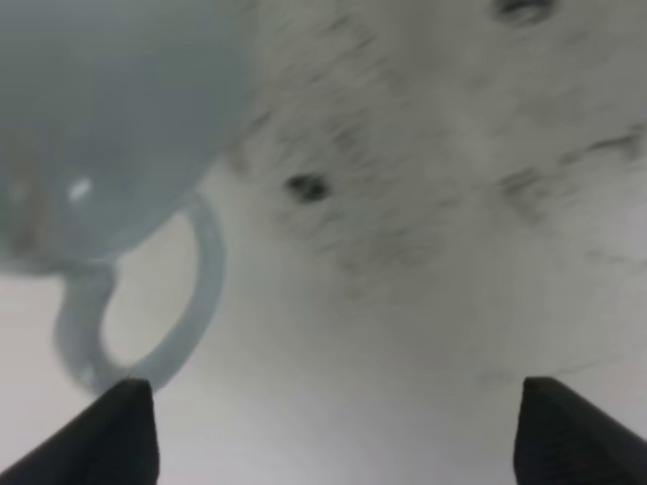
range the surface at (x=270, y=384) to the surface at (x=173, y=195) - 8.1 centimetres
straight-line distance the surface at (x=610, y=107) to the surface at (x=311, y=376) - 13.1 centimetres
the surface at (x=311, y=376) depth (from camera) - 21.3 centimetres
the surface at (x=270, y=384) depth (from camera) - 22.5 centimetres
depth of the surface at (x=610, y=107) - 12.4 centimetres
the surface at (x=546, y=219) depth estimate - 14.4 centimetres
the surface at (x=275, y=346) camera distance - 21.1 centimetres
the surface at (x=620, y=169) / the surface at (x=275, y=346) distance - 12.4 centimetres
